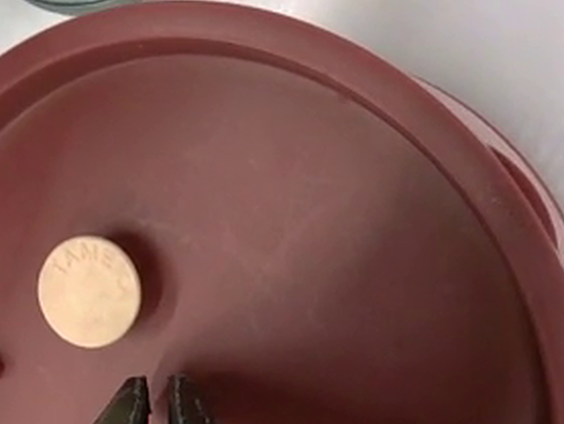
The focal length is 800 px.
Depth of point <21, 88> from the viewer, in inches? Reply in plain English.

5.9 in or so.

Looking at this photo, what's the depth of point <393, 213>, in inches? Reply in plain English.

Roughly 5.2 in from the viewpoint.

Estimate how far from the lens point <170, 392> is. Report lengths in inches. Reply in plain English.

5.5 in.

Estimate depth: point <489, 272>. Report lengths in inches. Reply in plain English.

Roughly 5.0 in.

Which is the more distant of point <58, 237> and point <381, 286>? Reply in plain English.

Point <58, 237> is further away.

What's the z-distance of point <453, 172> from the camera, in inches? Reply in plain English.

It's roughly 4.9 in from the lens.

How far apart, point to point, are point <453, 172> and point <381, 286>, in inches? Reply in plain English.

approx 0.9 in

